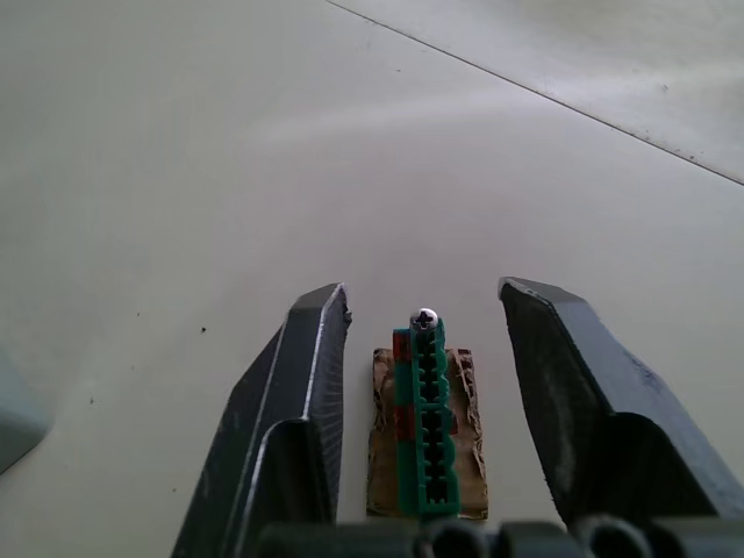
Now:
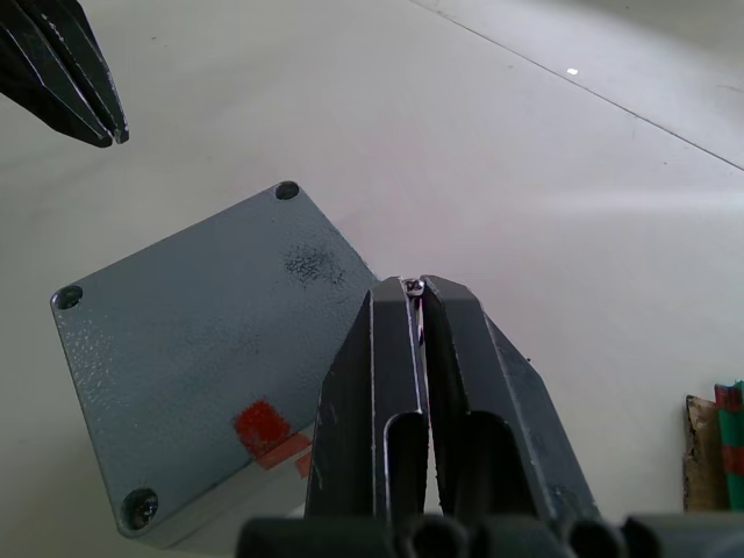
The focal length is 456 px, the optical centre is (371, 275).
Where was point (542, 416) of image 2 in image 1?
on the gripper
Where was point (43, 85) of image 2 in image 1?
out of view
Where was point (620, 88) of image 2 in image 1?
out of view
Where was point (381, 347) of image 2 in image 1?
on the gripper
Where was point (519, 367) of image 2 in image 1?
on the gripper
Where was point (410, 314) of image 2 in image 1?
on the gripper
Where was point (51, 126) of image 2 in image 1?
out of view
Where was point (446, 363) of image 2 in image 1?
on the gripper
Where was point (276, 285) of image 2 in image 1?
out of view
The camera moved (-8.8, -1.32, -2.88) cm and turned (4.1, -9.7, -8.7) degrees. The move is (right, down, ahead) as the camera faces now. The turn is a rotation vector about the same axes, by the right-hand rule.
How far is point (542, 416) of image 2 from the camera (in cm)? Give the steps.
Same point in image 1: it moves with the camera, so can't triangulate
Estimated depth ≈ 6.2 cm
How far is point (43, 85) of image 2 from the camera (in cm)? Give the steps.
Same point in image 1: out of view, so can't triangulate
Estimated depth ≈ 11.9 cm
